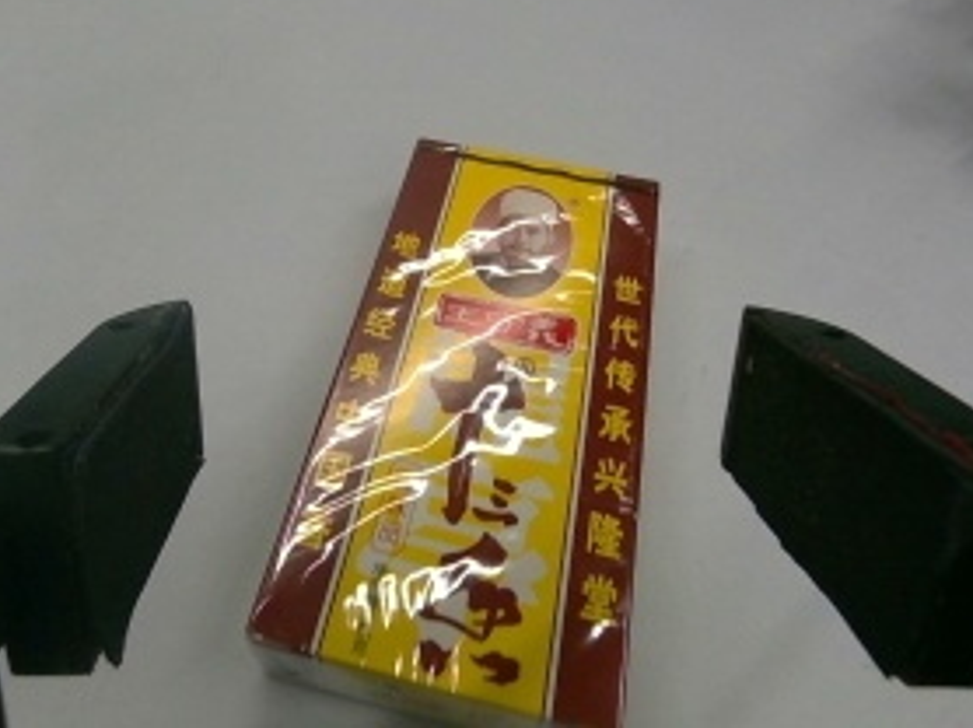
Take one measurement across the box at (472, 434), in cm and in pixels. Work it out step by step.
Physical span ≈ 5.8 cm
Opposite edges: (320, 421), (641, 449)
Apparent span = sqrt((641 - 320)^2 + (449 - 421)^2) = 322 px
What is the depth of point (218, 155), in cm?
21.4
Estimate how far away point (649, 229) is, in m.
0.17
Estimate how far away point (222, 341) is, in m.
0.18
